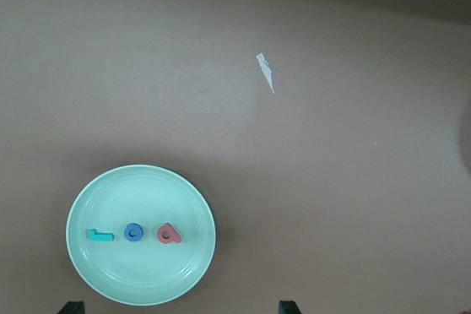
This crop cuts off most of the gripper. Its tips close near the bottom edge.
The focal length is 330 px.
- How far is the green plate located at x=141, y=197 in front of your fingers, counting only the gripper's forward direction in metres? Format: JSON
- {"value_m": 0.288}
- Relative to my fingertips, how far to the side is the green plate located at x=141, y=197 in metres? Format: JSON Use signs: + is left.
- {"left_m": 0.075}
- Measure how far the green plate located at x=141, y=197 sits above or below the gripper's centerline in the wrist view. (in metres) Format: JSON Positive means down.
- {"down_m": -0.018}
